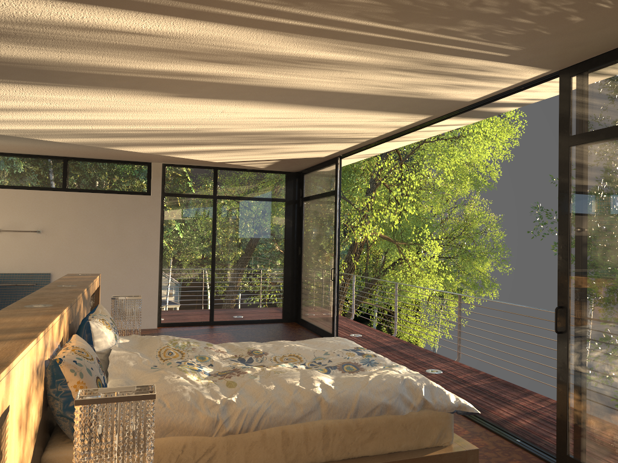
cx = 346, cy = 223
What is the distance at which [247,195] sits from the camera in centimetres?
858

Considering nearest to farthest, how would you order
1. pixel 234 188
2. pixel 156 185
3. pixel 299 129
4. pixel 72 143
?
1. pixel 72 143
2. pixel 299 129
3. pixel 156 185
4. pixel 234 188

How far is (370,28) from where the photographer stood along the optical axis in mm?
2122

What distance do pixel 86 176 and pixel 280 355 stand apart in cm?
549

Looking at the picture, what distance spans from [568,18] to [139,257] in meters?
7.00

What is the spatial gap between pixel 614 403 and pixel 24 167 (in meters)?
7.68

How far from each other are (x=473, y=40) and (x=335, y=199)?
478 centimetres

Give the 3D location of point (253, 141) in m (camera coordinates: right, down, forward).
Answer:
(-0.84, -0.74, 4.80)

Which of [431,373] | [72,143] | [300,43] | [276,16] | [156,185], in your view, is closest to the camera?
[276,16]

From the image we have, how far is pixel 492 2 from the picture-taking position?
6.56 ft

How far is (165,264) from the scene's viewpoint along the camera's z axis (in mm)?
8103

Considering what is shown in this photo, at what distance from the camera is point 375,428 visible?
276 centimetres

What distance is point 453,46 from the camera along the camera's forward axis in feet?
8.26

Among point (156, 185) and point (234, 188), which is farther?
point (234, 188)

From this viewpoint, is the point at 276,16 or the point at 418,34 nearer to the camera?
the point at 276,16

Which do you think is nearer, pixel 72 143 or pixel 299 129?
pixel 72 143

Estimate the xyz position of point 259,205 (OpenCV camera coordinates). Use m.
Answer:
(-1.40, -0.30, 8.65)

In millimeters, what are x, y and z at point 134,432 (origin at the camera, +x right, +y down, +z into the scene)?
(-697, 689, 1757)

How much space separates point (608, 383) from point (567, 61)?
1.86 meters

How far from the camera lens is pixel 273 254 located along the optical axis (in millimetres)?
8709

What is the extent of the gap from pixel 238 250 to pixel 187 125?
4.99 meters

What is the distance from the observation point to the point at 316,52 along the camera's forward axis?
2347 millimetres

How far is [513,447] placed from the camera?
3.60 meters
